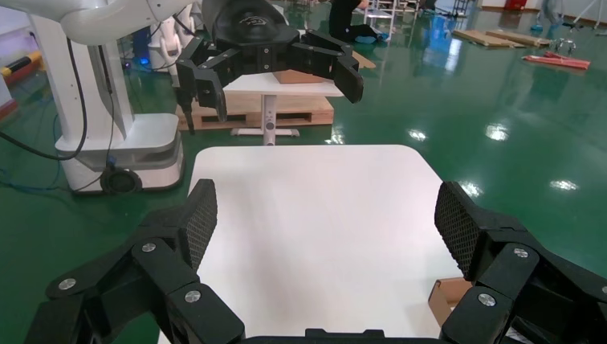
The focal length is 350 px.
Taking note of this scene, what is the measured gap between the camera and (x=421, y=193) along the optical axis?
0.770 metres

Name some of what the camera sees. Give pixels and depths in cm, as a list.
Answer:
- box (446,296): 51.3 cm

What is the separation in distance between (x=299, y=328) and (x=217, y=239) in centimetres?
24.3

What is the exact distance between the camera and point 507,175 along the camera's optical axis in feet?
7.389

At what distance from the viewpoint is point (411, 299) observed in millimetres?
550

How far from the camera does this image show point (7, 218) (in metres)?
1.777

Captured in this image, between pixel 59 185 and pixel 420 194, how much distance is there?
2.074 metres

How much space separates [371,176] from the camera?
82.8 cm

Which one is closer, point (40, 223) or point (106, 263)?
point (106, 263)

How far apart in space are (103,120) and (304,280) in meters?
1.532

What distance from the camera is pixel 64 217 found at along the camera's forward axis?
1.784 m

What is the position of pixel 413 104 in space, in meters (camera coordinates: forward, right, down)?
(3.207, 1.016, -0.625)

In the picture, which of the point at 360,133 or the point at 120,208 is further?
the point at 360,133

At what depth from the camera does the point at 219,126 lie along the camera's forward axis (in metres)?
2.656

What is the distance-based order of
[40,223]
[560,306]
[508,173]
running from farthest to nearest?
[508,173] > [40,223] > [560,306]

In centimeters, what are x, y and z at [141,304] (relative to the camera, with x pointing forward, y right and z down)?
(10.1, -4.6, 3.8)

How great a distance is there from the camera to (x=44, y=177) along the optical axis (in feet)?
6.828

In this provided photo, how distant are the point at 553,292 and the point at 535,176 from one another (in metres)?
2.582
